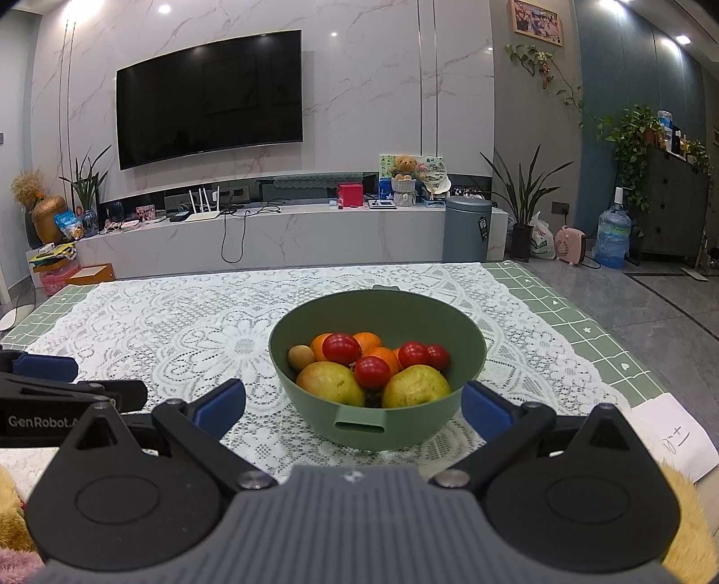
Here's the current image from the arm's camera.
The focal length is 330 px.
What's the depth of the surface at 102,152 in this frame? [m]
1.63 m
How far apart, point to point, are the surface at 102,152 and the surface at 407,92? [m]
2.03 m
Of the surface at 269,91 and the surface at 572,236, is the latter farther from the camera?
yes
